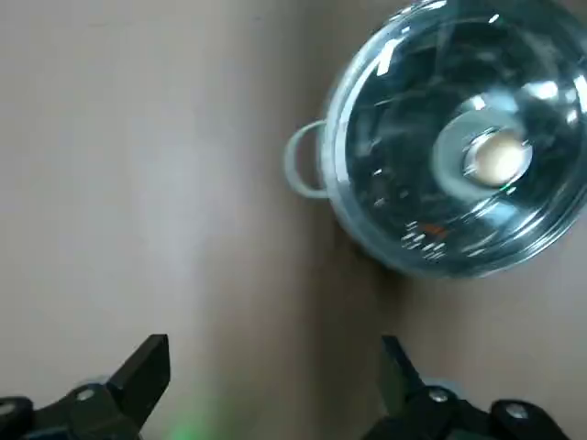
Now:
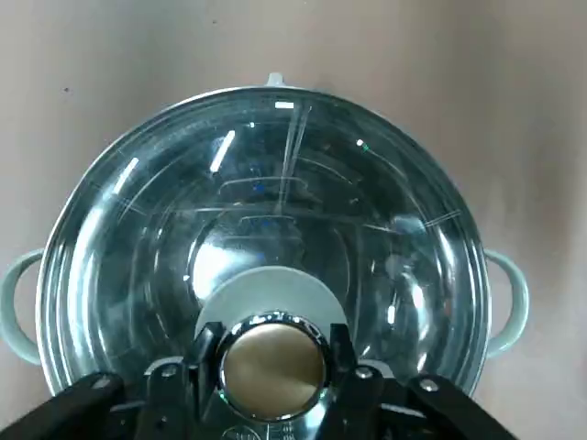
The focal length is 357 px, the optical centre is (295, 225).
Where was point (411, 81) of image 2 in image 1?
out of view
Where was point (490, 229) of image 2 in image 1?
out of view
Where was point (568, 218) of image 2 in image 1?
out of view
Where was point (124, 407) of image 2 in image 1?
on the gripper
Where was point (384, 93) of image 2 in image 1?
out of view
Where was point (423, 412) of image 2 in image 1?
on the gripper
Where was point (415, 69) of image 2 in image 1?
out of view
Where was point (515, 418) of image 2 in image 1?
out of view
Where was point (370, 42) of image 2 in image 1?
out of view
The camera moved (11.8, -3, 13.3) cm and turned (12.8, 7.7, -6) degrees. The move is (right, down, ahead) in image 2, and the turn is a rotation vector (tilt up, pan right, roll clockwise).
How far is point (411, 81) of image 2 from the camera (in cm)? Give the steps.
Same point in image 1: out of view, so can't triangulate
Depth ≈ 31.8 cm
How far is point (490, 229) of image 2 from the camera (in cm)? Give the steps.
Same point in image 1: out of view, so can't triangulate
Depth ≈ 33.0 cm
